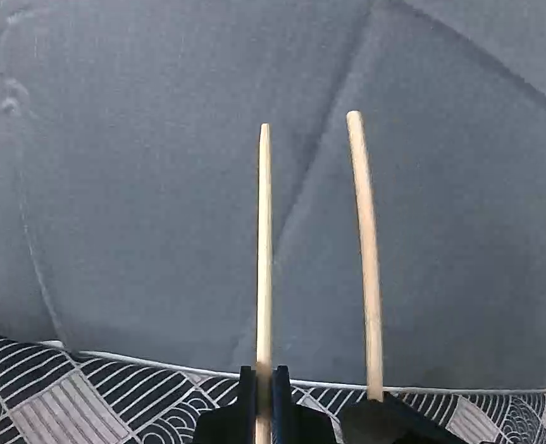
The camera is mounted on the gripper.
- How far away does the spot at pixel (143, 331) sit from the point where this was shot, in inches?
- 11.0 inches
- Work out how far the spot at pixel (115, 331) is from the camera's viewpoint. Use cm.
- 27.8 centimetres
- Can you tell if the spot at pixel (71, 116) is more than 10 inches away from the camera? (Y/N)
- N
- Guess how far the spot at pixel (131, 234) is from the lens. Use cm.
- 21.7 centimetres
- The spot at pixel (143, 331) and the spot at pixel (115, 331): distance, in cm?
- 2.3 centimetres
